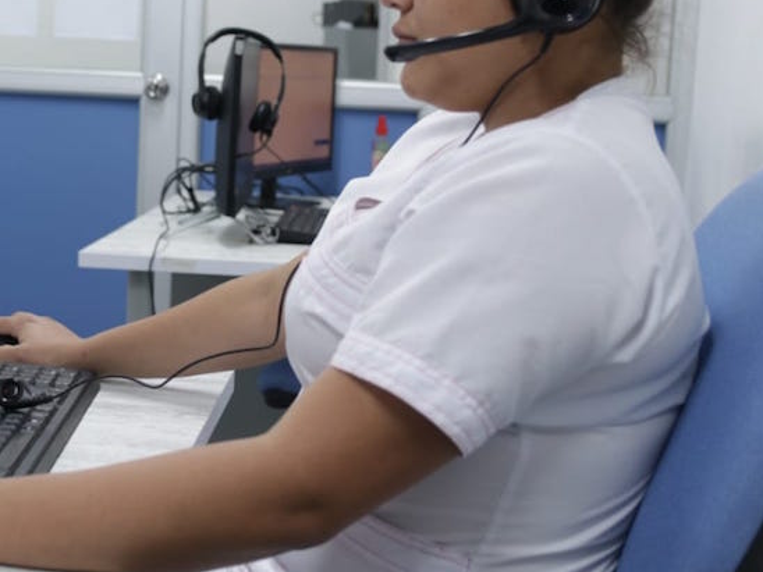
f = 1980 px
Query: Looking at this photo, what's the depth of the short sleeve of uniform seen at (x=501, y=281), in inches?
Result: 47 in
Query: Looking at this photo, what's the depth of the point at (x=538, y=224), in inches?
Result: 48 in
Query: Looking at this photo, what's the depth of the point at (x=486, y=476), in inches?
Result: 50 in
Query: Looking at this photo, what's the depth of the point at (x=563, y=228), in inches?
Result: 48 in
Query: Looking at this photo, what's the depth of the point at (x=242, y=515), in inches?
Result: 49 in
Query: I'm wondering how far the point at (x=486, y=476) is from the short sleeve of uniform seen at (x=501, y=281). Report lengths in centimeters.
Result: 15 cm
